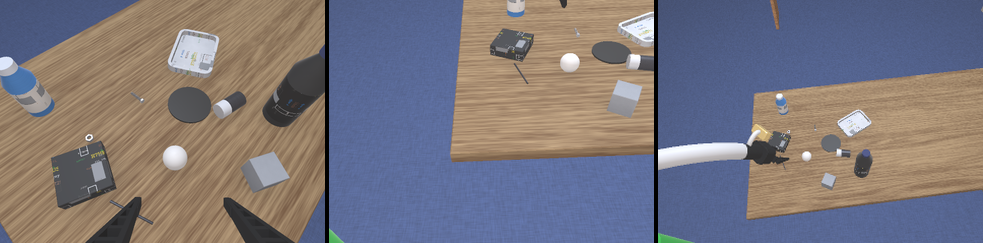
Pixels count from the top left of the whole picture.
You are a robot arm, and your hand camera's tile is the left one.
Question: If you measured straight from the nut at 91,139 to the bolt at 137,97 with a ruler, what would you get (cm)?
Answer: My estimate is 12.8 cm.

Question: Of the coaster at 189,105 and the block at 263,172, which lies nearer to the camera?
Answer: The block.

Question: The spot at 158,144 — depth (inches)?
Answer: 15.5 in, roughly.

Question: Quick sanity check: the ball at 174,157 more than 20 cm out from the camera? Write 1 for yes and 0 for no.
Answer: 1

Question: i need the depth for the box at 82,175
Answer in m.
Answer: 0.336 m.

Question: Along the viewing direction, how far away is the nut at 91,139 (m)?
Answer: Its depth is about 0.392 m.

